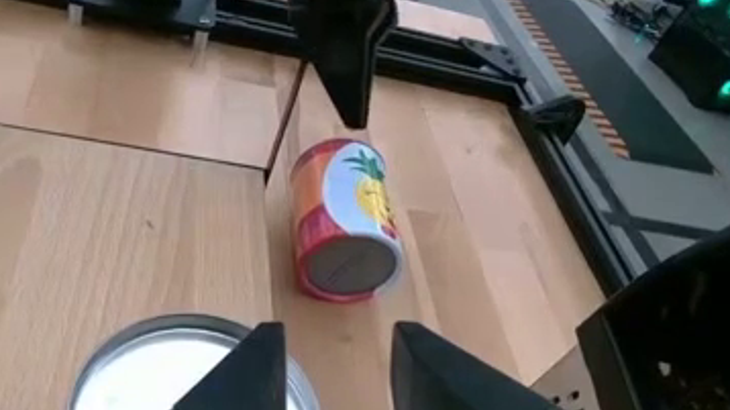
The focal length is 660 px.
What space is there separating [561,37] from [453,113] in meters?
2.966

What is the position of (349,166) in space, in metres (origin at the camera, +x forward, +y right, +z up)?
(0.415, -0.011, 0.024)

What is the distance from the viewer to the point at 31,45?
1.645ft

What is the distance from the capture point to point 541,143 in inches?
24.78

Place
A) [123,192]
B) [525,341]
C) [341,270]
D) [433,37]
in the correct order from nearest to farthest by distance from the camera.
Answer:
[123,192]
[341,270]
[525,341]
[433,37]

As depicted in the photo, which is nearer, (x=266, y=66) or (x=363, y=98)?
(x=363, y=98)

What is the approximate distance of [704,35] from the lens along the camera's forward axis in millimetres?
3503

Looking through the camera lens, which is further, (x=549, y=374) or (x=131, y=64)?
(x=131, y=64)

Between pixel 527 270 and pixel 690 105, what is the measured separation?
3145 mm

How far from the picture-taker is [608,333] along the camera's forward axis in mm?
186

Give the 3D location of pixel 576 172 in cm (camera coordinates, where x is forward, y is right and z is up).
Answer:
(59.9, 17.9, 2.7)

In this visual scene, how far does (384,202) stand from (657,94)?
3187 mm

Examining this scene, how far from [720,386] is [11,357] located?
256mm

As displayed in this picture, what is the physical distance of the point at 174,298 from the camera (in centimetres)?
31.2

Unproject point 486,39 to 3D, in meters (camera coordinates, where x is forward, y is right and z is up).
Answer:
(0.782, 0.133, 0.185)

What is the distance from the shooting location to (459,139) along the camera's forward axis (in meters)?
0.612

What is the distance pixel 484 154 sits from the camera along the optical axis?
607 millimetres

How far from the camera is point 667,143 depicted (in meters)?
2.901

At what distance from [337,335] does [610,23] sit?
3.786 metres

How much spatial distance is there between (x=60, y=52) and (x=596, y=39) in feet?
11.131

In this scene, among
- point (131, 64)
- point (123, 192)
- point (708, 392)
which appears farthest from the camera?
point (131, 64)

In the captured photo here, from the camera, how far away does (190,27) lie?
1.861ft

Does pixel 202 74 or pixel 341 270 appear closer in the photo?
pixel 341 270
